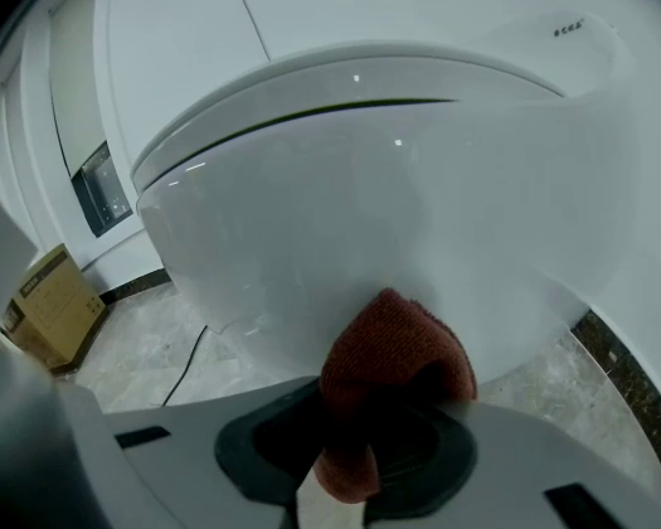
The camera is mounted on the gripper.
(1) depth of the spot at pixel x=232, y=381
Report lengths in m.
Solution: roughly 0.403 m
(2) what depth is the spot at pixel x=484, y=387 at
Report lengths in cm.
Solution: roughly 25.8 cm
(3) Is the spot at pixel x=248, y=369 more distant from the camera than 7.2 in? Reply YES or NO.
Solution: YES
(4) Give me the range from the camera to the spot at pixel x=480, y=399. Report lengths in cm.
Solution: roughly 24.2 cm
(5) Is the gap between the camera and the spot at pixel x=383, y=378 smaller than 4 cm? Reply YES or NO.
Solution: NO
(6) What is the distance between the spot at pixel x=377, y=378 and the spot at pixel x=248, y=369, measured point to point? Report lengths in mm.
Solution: roughly 471 mm
